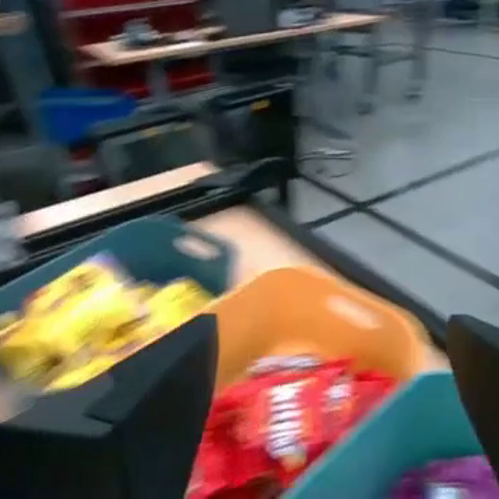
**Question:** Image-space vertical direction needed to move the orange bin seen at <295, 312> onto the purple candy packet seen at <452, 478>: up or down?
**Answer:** Down.

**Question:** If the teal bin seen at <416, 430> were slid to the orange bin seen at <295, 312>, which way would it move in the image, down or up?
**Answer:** Up.

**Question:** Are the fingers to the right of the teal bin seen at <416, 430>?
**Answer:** No.

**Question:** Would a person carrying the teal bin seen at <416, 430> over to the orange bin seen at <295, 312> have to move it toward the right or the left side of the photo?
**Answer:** Left.

